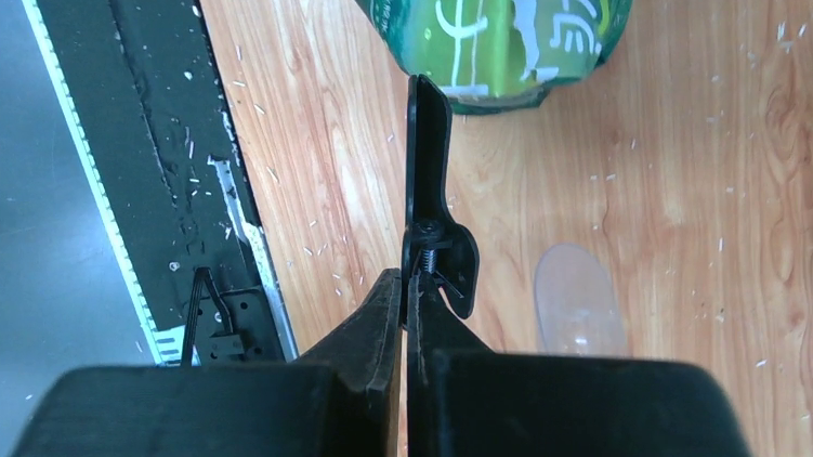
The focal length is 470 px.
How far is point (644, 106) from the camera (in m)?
0.298
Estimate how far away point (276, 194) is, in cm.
34.9
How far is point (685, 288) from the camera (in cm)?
32.6
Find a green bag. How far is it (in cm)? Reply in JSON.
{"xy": [521, 29], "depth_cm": 16.4}
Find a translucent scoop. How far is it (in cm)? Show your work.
Pixel: (581, 329)
Endpoints: (536, 306), (613, 297)
Span in pixels = sqrt((613 - 536)^2 + (306 - 297)^2) = 78 px
Actual span ≈ 5.5 cm
Distance from the camera = focal length * actual span / span in pixels = 470 * 5.5 / 78 = 33.1 cm
